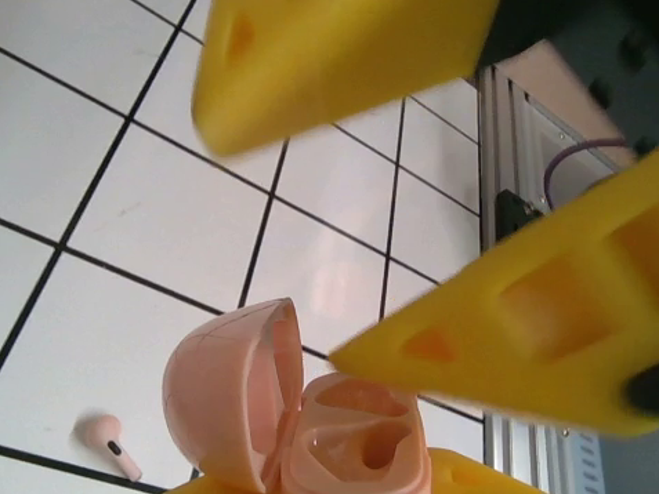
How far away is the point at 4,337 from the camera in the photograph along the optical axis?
0.247 m

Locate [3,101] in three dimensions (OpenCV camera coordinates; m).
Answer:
(-0.174, -0.078, 0.302)

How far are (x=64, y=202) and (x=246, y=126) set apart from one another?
0.798ft

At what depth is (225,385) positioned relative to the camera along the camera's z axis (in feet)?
0.224

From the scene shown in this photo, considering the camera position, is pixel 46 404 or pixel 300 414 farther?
pixel 46 404

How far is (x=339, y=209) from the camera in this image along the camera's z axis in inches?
16.04

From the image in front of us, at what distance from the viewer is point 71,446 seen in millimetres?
241

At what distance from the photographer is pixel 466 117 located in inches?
22.80

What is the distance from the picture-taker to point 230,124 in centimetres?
8.4

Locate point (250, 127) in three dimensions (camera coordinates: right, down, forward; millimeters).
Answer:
(-12, -19, 87)

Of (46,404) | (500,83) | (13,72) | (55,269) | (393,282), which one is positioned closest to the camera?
(46,404)

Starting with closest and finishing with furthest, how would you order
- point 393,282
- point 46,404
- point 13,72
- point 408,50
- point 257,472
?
point 257,472, point 408,50, point 46,404, point 13,72, point 393,282

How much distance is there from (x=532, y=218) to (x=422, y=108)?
0.156 meters

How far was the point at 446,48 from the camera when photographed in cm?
10.1

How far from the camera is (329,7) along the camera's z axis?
0.074 metres

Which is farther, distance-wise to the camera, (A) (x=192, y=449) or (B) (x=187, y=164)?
(B) (x=187, y=164)

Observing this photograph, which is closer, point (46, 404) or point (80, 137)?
point (46, 404)

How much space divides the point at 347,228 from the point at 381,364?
0.337 metres

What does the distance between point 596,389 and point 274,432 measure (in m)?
0.042

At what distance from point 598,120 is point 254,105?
74.5cm

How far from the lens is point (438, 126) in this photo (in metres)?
0.541

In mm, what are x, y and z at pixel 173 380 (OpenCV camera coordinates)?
(-21, 18, 73)
